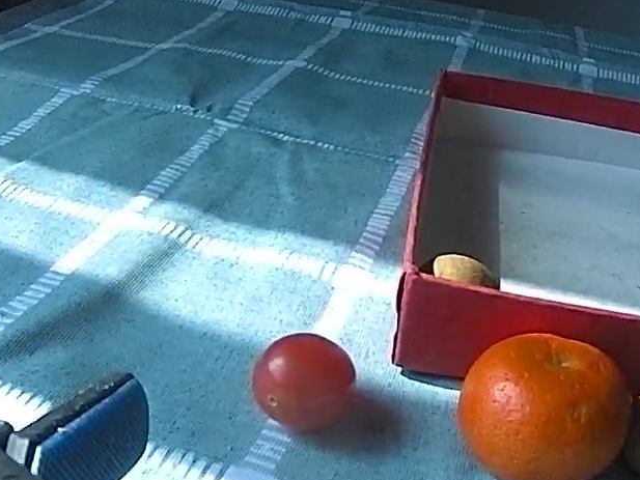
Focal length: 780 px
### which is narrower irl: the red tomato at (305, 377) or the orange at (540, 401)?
the red tomato

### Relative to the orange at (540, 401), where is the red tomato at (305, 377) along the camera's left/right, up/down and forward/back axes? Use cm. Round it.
6 cm to the left, 0 cm up, 1 cm forward

